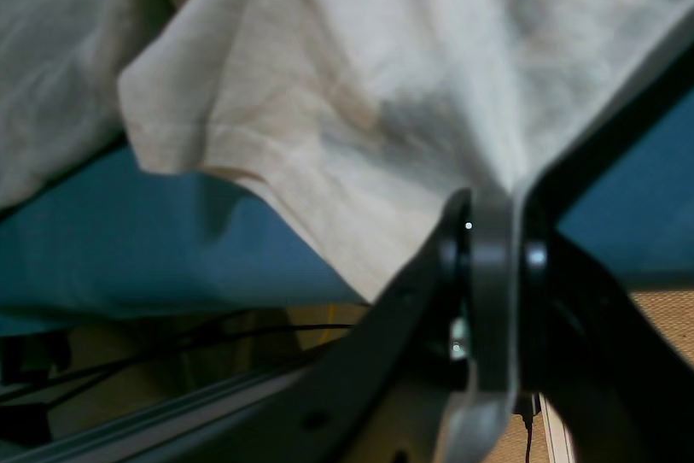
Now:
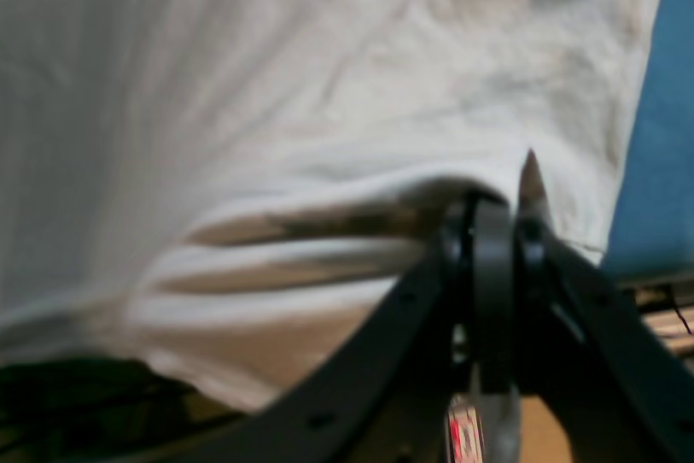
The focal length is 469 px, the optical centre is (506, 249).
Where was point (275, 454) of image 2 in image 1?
on the gripper
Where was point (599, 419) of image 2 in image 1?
on the gripper
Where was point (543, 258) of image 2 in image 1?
on the gripper
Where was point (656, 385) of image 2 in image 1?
on the gripper
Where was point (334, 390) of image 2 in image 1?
on the gripper
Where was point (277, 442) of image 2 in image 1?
on the gripper
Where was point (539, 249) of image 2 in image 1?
on the gripper
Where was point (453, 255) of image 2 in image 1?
on the gripper
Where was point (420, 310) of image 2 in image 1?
on the gripper
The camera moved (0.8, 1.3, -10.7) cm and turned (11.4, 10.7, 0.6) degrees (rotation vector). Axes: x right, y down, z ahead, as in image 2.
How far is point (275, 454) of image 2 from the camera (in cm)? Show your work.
Match in image 1: it moves with the camera, so can't triangulate
Estimated depth ≈ 5.2 cm
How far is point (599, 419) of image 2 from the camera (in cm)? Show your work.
Match in image 1: it moves with the camera, so can't triangulate
Estimated depth ≈ 7.2 cm
